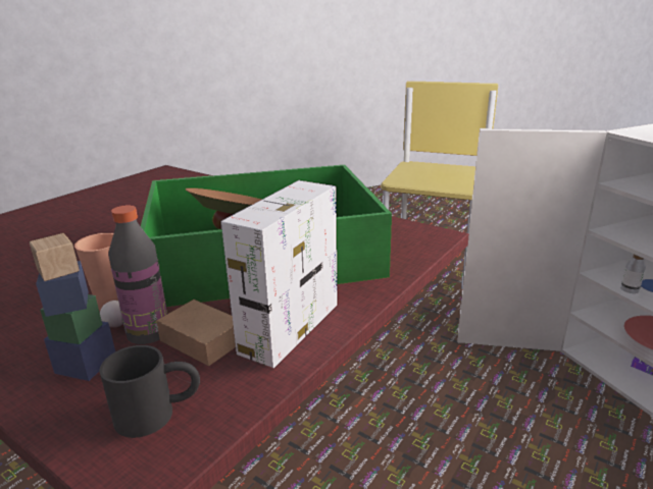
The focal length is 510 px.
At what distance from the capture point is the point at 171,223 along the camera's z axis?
1.06 m

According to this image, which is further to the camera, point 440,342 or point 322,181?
point 440,342

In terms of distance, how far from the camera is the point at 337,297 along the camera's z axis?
829 millimetres

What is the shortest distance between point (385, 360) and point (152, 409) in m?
1.39

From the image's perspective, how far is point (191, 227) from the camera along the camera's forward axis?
3.526 feet

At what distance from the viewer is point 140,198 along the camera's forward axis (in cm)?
129.1

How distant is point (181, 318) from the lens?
719mm

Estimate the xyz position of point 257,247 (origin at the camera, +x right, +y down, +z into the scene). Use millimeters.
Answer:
(-81, 3, 601)

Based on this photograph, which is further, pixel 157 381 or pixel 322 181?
pixel 322 181

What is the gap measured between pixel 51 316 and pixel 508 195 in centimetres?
143.1

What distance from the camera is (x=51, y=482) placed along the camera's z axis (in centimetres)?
53.8

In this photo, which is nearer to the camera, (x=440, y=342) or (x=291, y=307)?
(x=291, y=307)

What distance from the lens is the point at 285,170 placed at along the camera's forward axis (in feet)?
3.51

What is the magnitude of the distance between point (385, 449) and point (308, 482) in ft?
0.81

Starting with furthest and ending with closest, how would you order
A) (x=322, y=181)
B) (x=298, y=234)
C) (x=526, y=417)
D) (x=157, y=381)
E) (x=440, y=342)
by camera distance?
(x=440, y=342)
(x=526, y=417)
(x=322, y=181)
(x=298, y=234)
(x=157, y=381)

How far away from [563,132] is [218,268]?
1.24 meters

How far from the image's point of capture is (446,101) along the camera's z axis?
2.39m

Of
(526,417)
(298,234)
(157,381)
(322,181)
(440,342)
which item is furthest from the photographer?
(440,342)

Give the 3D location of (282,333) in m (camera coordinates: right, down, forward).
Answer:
(-0.059, 0.118, 0.673)

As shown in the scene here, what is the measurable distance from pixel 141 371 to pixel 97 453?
98 mm

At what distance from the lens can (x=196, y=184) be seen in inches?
40.94

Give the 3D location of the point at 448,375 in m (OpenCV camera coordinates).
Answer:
(0.426, 0.458, 1.782)

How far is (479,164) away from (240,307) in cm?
121.3
